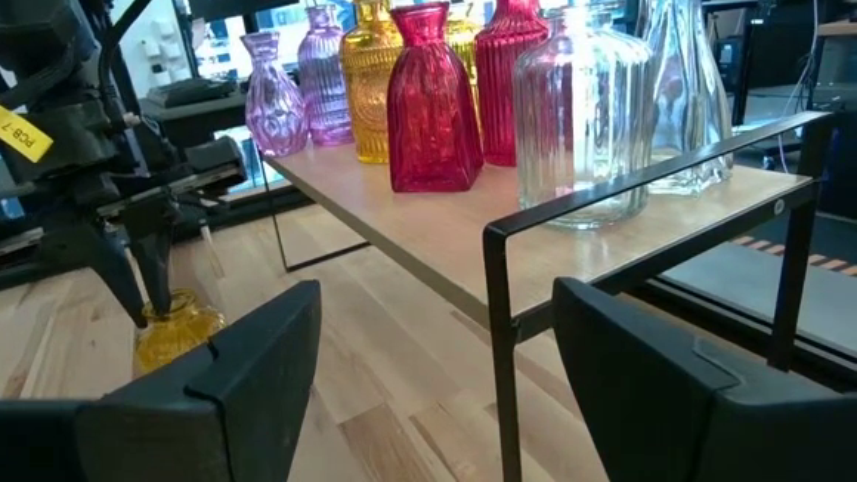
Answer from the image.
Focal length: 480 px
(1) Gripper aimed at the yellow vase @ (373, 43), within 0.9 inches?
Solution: no
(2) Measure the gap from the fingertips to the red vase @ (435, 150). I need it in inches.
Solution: 7.7 inches
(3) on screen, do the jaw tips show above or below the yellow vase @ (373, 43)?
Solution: below
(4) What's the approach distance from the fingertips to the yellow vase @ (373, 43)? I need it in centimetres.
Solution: 28.5 centimetres
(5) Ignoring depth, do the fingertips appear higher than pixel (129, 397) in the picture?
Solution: yes
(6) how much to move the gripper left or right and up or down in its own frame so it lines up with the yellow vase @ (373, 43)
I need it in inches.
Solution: left: 1.0 inches and up: 2.0 inches
